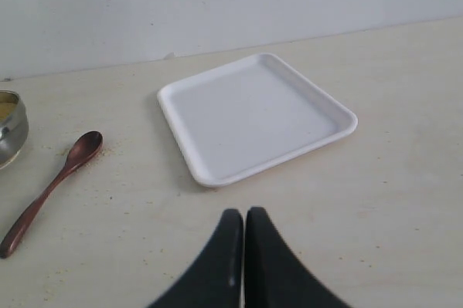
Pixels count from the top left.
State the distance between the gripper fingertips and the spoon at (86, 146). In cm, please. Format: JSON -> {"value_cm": 40.9}
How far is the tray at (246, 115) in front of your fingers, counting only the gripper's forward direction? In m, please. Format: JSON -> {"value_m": 0.369}
